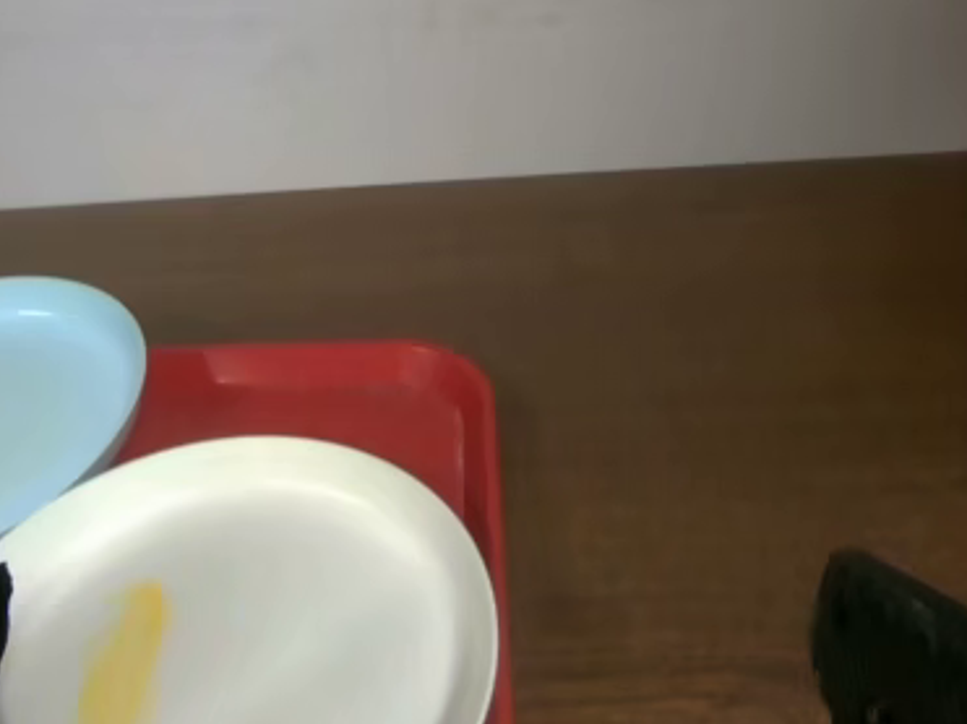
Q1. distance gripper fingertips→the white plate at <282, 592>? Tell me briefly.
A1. It's 22.5 centimetres.

